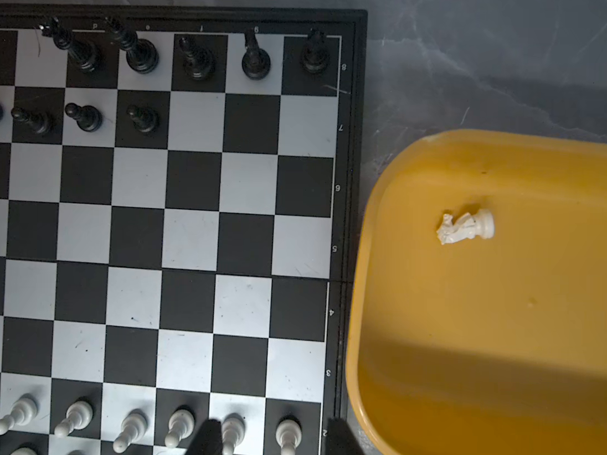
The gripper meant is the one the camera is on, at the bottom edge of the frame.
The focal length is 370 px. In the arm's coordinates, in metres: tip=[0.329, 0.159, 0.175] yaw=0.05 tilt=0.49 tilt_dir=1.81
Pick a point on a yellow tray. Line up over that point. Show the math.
Yellow tray: at (560, 334)
Going straight down, the gripper lands at: (291, 314)
Error right in the image ≈ 0.172 m
Error up in the image ≈ -0.014 m
Image right, in the arm's axes = (cos(yaw), sin(yaw)) = (cos(0.05), sin(0.05)) = (0.999, 0.050)
Image up, in the arm's axes = (-sin(yaw), cos(yaw)) = (-0.050, 0.999)
Move = error right × image right + error up × image up = 0.172 × (0.999, 0.050) + (-0.014) × (-0.050, 0.999) = (0.173, -0.005) m
Goal = tip + move = (0.329, 0.159) + (0.173, -0.005) = (0.502, 0.154) m
Length of the move = √(0.173² + (-0.005)²) = 0.173 m
Lined up to begin with (within 0.02 m)? 0.173 ≥ 0.02, so no
